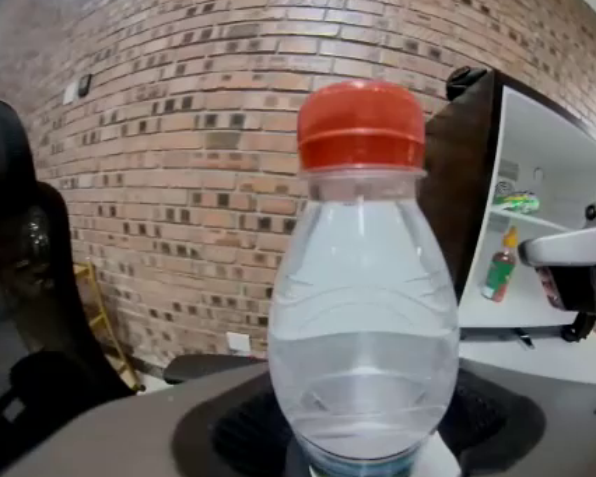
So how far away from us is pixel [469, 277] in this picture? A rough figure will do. 26 cm
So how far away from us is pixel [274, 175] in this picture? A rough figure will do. 62 cm
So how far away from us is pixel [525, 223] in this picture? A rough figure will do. 37 cm
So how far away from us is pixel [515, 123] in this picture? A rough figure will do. 24 cm
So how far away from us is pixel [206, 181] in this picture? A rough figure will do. 67 cm
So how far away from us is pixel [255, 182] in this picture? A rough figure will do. 64 cm
